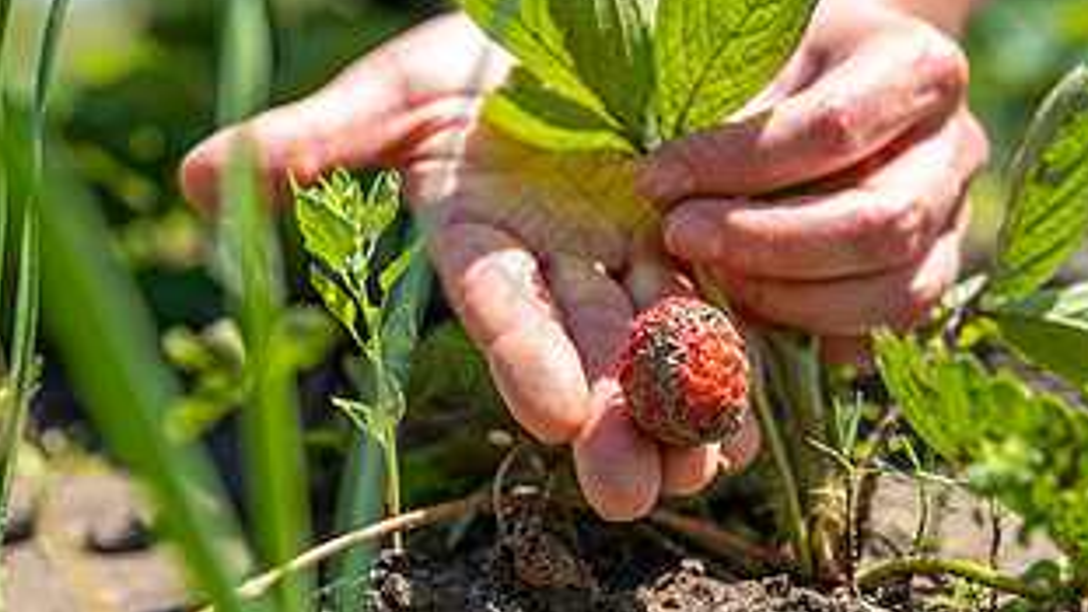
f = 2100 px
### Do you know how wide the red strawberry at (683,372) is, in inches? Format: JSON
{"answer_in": 1.0}

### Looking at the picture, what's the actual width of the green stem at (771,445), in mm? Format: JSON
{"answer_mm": 3}

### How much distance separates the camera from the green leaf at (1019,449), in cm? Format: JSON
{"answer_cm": 35.2}

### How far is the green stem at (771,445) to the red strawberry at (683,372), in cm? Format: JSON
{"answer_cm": 4.3}

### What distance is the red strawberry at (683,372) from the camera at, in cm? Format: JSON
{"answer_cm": 40.3}

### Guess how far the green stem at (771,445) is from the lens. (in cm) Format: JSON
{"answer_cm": 43.6}

